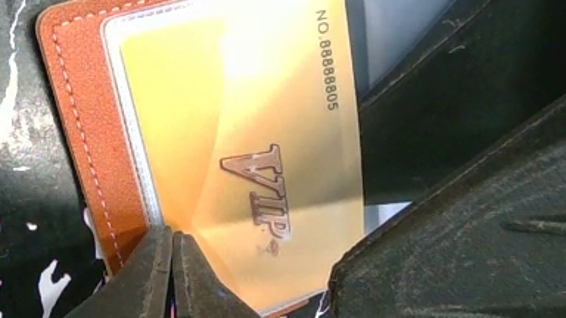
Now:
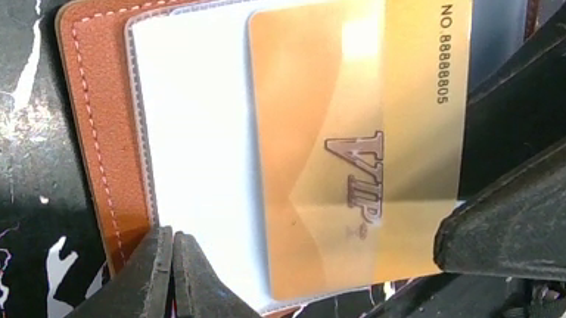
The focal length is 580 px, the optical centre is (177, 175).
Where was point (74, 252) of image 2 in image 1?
[66, 275]
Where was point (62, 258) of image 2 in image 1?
[55, 281]
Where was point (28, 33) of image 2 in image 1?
[4, 67]
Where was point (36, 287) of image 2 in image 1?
[29, 310]
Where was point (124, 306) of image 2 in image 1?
on the gripper
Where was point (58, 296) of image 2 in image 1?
out of view
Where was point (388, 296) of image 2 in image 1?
hidden
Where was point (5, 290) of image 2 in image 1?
out of view
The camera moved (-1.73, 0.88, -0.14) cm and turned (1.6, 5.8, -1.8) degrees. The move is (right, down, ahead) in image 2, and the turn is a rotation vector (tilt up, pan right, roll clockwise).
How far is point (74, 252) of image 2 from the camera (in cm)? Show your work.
Same point in image 1: (66, 275)
Lens distortion: small
Without the rotation = (66, 275) rotated by (-1.6, -5.8, 1.8) degrees = (-1, 290)
Parallax in x = -1 - 74 = -75 px
Pixels from centre = -1 - 177 = -178 px
Depth = (focal length * move right - pixels from centre * move ahead) / parallax = (580 * (-1.73) - (-178) * (-0.14)) / (-75) = (-1003.4 - 24.92) / (-75) = -1028.32 / (-75) = 13.7 cm
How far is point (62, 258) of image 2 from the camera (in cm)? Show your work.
Same point in image 1: (55, 281)
Lens distortion: small
Without the rotation = (55, 281) rotated by (-1.6, -5.8, 1.8) degrees = (-12, 296)
Parallax in x = -12 - 62 = -74 px
Pixels from centre = -12 - 177 = -189 px
Depth = (focal length * move right - pixels from centre * move ahead) / parallax = (580 * (-1.73) - (-189) * (-0.14)) / (-74) = (-1003.4 - 26.46) / (-74) = -1029.86 / (-74) = 13.9 cm
